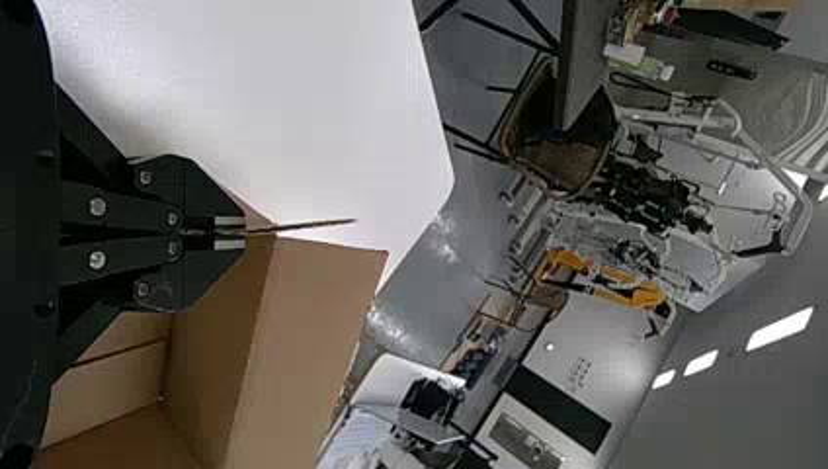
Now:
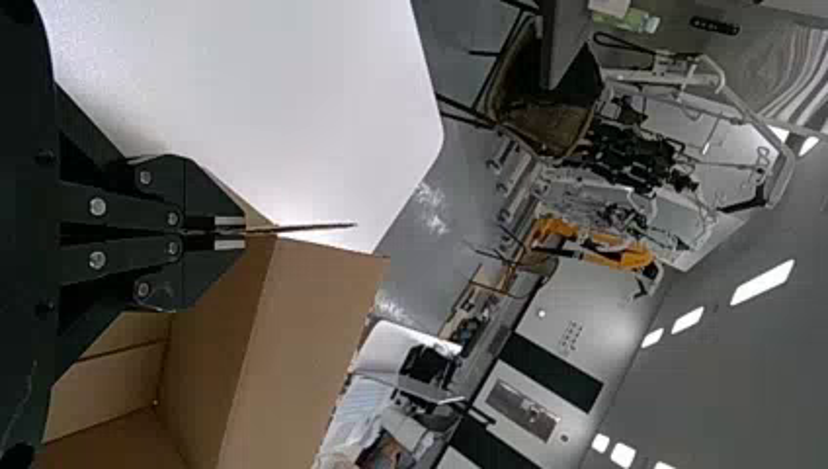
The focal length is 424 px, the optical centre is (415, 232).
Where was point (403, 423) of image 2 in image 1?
[401, 458]
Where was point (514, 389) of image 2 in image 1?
[519, 425]
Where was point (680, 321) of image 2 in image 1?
[693, 363]
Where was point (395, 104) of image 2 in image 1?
[408, 151]
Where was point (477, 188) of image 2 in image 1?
[489, 219]
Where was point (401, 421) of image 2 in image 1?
[399, 456]
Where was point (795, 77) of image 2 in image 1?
[813, 123]
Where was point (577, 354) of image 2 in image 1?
[584, 391]
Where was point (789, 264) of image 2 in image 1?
[808, 312]
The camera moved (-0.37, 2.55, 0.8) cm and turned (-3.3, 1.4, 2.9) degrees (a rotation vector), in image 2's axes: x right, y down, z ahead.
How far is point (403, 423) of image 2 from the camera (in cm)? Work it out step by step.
Same point in image 1: (401, 458)
Lens distortion: small
Without the rotation = (401, 458) rotated by (3.3, -1.4, -2.9) degrees = (402, 428)
Parallax in y = 428 − 423 = 5 px, too small to triangulate
Depth by eye ≈ 148.1 cm
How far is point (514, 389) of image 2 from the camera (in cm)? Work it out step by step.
Same point in image 1: (519, 425)
Lens distortion: small
Without the rotation = (519, 425) rotated by (3.3, -1.4, -2.9) degrees = (514, 390)
Parallax in y = 390 − 389 = 1 px, too small to triangulate
Depth by eye ≈ 944.0 cm
